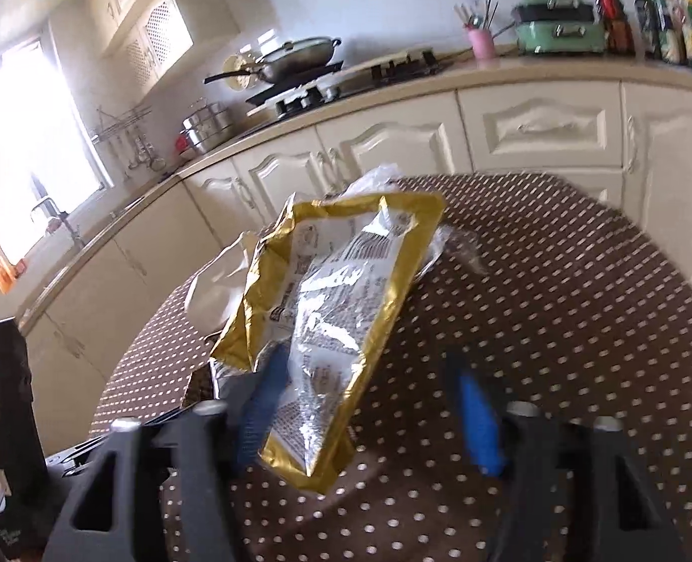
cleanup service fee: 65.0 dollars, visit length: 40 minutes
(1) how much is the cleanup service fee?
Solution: the cleanup service fee is 65.0 dollars.
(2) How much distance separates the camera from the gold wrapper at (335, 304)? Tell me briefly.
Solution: 0.124 m, roughly.
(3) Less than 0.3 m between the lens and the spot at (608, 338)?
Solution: Yes.
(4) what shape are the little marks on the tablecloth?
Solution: small round dots
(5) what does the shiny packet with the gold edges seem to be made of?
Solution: it looks like thin foil-lined plastic.
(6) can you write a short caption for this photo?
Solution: a gripper reaches toward a crumpled gold and silver wrapper on a polka-dot tablecloth in a kitchen.
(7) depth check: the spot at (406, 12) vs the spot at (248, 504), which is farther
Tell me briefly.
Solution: The spot at (406, 12), it's more distant.
